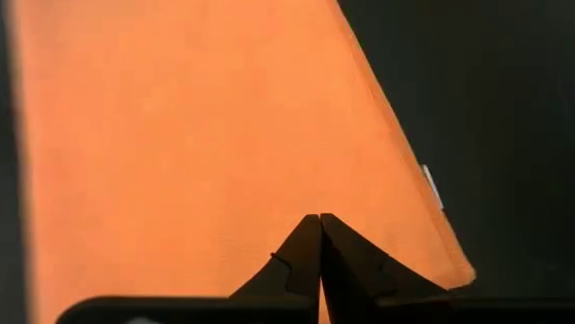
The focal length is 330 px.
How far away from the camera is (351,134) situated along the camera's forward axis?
6.68 inches

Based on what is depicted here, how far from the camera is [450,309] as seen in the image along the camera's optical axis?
0.035 m

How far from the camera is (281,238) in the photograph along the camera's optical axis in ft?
0.525

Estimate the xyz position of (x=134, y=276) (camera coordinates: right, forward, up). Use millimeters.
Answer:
(-77, 164, -57)

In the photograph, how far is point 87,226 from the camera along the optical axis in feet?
0.573

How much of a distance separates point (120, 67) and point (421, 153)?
17.6 centimetres

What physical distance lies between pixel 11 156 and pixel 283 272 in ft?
0.678

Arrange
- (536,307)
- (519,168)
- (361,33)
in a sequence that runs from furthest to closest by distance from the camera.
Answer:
(361,33), (519,168), (536,307)

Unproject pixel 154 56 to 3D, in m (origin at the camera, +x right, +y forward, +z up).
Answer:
(-0.078, 0.197, 0.062)

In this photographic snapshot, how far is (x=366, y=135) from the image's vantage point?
0.553 feet

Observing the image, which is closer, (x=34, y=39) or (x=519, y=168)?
(x=519, y=168)

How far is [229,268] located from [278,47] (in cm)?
12.1

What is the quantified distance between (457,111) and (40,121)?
0.766 feet

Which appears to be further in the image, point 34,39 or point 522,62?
point 34,39

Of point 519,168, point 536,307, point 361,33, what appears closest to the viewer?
point 536,307

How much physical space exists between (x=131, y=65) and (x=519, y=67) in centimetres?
21.3

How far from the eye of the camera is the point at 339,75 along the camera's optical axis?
17.9 centimetres

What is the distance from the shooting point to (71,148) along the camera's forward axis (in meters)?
0.188

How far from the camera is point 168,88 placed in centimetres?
19.0

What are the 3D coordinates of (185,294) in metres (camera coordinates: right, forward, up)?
(-0.049, 0.159, -0.064)

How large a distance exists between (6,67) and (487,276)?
0.971 ft

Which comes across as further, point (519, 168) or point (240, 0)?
point (240, 0)

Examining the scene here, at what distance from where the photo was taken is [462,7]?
183 millimetres
